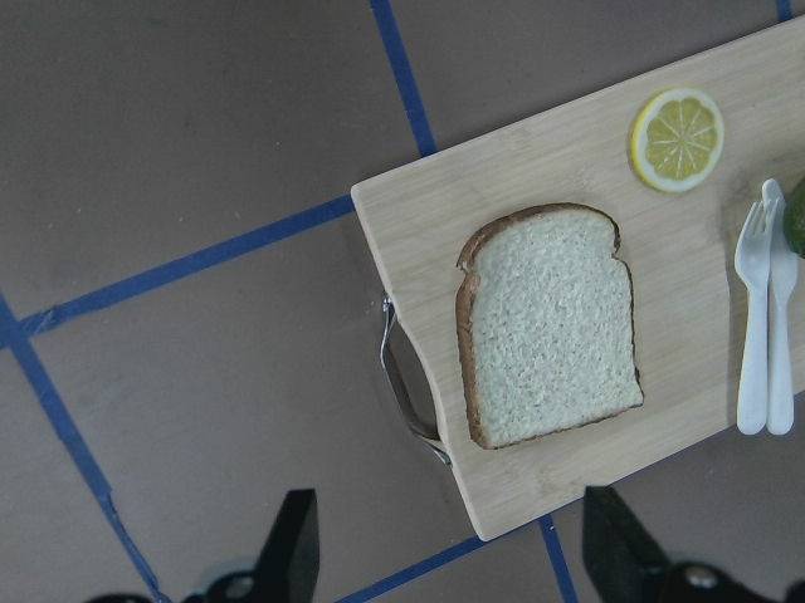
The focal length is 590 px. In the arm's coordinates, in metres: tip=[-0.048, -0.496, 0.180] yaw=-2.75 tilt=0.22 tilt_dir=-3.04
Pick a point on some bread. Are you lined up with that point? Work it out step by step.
Bread: at (544, 300)
Going straight down, the gripper lands at: (357, 347)
Gap right in the picture ≈ 0.104 m
Gap up in the picture ≈ 0.025 m
Picture right, in the arm's axes = (cos(yaw), sin(yaw)) = (cos(-2.75), sin(-2.75)) = (-0.924, -0.382)
Picture up, in the arm's axes = (-sin(yaw), cos(yaw)) = (0.382, -0.924)
Move = gap right · picture right + gap up · picture up = 0.104 · (-0.924, -0.382) + 0.025 · (0.382, -0.924) = (-0.087, -0.063) m
New position = tip + move = (-0.048, -0.496) + (-0.087, -0.063) = (-0.135, -0.559) m
Length of the move = √((-0.087)² + (-0.063)²) = 0.107 m
Lined up (within 0.02 m)? 0.107 ≥ 0.02, so no
